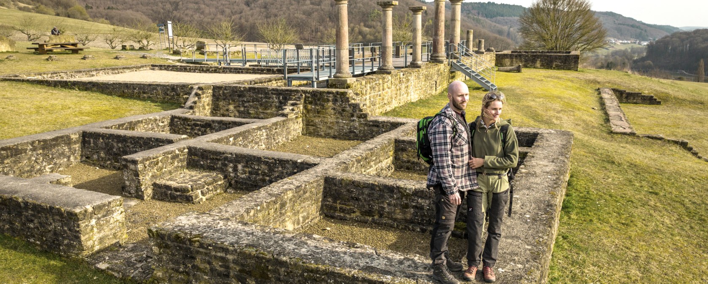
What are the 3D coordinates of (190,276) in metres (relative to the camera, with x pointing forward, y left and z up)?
(4.58, 1.57, -1.29)

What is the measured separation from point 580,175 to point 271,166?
226 inches

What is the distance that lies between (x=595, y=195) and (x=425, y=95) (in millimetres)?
10246

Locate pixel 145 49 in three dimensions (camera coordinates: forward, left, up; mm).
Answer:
(35312, 15481, 6858)

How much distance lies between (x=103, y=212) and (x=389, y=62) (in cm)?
1104

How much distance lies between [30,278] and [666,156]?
42.8ft

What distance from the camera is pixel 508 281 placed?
12.3 ft

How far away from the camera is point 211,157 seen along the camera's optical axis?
27.8ft

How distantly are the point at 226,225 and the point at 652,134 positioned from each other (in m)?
13.7

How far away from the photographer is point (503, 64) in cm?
3256

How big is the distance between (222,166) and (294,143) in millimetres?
3467

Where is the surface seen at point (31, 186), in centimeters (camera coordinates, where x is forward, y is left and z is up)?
(608, 411, -57)

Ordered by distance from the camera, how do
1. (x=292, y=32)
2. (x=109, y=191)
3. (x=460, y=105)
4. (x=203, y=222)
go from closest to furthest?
(x=460, y=105)
(x=203, y=222)
(x=109, y=191)
(x=292, y=32)

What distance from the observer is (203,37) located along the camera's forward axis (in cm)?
6156

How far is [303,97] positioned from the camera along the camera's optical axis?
12.4 meters

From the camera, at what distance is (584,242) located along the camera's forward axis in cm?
611

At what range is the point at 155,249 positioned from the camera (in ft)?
15.4

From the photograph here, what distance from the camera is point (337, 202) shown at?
6816 mm

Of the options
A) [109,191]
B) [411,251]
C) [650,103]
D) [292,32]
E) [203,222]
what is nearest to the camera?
[203,222]

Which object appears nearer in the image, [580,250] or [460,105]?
[460,105]

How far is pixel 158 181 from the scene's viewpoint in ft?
26.0

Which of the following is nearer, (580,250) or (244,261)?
(244,261)

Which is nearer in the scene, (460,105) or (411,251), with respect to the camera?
(460,105)
